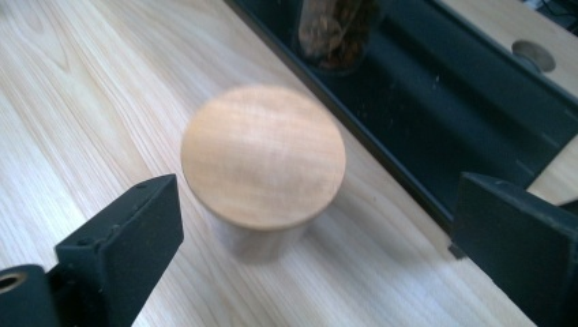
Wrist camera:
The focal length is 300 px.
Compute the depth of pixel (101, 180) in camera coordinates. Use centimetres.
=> 19
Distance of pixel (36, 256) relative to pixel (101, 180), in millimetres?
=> 53
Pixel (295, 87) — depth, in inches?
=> 10
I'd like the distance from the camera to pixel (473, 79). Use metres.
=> 0.27
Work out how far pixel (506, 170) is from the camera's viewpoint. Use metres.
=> 0.23
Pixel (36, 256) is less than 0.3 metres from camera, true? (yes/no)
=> Yes
